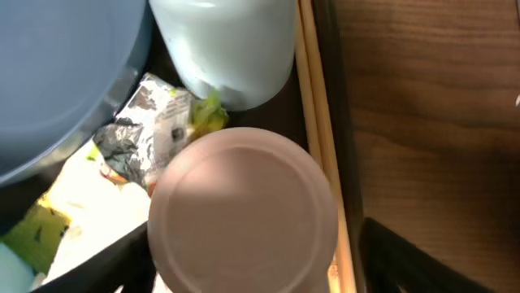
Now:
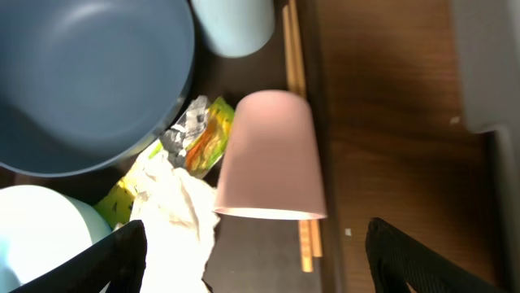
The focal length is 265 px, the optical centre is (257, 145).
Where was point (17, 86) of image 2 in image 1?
out of view
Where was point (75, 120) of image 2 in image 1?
out of view
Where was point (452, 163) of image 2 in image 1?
[519, 160]
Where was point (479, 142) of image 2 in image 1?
out of view
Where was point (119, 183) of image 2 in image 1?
[39, 202]
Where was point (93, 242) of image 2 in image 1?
out of view
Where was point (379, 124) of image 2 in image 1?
[418, 107]
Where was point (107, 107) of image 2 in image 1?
[24, 86]
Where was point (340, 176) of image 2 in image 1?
[366, 181]
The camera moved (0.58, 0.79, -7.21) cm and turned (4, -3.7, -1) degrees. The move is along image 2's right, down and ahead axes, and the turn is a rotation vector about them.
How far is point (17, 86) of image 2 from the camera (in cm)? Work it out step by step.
Match in image 1: out of view, so can't triangulate
Depth by eye: about 24.7 cm
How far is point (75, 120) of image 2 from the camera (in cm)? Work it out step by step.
Match in image 1: out of view, so can't triangulate
Depth by eye: about 25.2 cm
